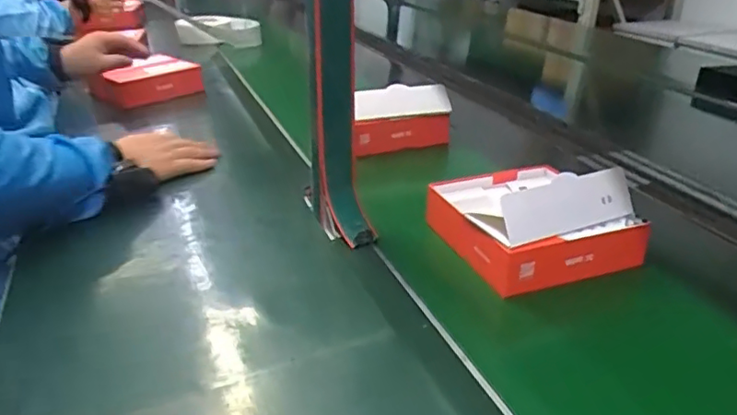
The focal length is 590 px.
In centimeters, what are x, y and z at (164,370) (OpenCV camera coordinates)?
(-17.8, 14.2, 51.5)

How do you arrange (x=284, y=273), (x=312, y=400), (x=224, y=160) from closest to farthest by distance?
1. (x=312, y=400)
2. (x=284, y=273)
3. (x=224, y=160)

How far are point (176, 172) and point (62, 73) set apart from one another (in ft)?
1.308

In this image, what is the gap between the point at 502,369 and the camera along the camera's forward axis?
0.639 m

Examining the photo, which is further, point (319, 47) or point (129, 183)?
point (129, 183)

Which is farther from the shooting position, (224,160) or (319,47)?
(224,160)

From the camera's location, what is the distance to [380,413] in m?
0.469

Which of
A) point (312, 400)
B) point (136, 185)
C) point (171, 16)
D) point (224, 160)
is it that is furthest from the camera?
point (171, 16)

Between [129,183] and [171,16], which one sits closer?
[129,183]

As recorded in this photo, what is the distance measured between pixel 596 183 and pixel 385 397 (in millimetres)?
334

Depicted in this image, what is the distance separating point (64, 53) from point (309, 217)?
690 mm

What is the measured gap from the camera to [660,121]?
252.9 centimetres

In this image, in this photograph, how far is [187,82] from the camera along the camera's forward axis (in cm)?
128.4

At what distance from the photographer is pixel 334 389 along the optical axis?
0.484m

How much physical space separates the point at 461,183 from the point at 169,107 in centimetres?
79.6

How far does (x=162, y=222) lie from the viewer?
30.39 inches

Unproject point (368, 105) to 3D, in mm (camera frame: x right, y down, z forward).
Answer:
(-1, -164, 950)

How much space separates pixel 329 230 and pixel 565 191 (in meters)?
0.282

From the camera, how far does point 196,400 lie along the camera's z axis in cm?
48.0

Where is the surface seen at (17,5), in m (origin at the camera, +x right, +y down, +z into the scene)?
(-0.810, -0.466, 1.362)

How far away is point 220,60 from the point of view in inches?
71.20

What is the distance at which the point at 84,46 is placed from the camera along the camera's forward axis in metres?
1.085

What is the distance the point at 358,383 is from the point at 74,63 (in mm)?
966
